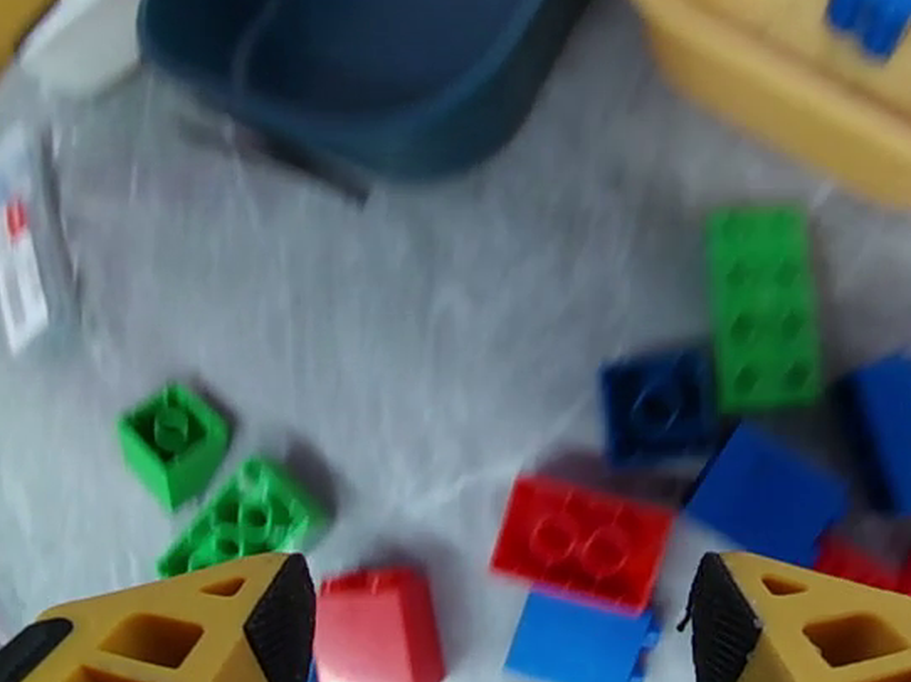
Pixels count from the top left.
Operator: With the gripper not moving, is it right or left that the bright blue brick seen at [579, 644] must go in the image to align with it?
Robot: Left
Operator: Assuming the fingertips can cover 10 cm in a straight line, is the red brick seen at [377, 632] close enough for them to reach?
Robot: Nope
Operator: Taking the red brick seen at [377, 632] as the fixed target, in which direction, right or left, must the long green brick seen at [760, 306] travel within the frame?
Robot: Left
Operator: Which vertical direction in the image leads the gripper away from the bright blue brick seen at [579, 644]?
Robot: Up
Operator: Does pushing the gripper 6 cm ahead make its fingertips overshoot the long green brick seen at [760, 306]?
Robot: Nope
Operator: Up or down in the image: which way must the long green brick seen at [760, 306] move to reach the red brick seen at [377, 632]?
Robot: Down
